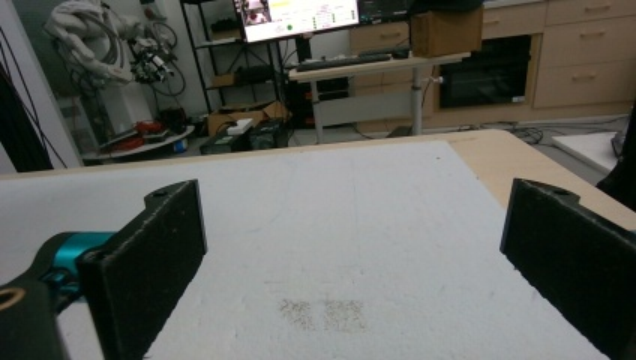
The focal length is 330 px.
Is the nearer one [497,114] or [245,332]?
[245,332]

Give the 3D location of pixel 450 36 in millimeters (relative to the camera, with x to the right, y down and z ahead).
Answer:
(584, -627, 1423)

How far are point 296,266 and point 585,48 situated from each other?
3.12 meters

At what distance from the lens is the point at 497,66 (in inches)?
105.54

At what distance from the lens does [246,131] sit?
1825 mm

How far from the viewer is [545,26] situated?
2.40 metres

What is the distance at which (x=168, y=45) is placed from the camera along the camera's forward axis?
3.28 metres

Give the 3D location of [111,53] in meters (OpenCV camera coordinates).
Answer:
(-1.774, -1.089, 2.788)

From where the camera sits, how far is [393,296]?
0.688 feet

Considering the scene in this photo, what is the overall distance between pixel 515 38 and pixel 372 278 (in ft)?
9.93

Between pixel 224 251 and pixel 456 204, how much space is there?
213 millimetres

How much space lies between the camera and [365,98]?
2.01 m

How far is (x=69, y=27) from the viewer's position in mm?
2423

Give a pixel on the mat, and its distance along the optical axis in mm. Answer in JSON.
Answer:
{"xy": [338, 225], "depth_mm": 295}

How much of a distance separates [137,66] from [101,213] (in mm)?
3087

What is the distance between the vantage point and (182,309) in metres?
0.22

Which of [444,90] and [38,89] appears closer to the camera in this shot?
[38,89]

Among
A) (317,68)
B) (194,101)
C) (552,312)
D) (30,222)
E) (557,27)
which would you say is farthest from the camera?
(194,101)
